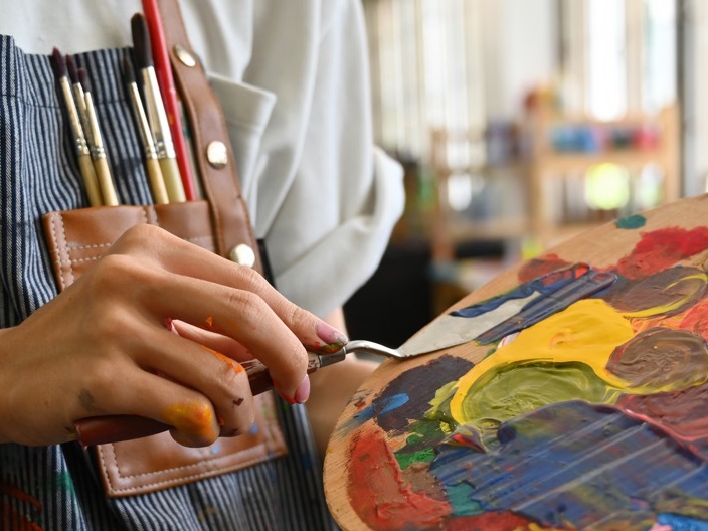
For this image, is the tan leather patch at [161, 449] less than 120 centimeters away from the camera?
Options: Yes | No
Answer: Yes
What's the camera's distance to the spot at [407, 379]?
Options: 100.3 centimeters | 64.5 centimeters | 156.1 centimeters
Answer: 64.5 centimeters
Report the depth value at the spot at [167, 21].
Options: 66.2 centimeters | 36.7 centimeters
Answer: 66.2 centimeters
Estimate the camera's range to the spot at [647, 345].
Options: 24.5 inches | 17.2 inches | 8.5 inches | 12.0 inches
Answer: 24.5 inches
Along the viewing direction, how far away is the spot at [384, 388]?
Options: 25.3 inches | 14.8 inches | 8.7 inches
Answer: 25.3 inches
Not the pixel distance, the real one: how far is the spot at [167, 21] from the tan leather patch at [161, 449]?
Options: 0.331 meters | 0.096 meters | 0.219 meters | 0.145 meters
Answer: 0.219 meters
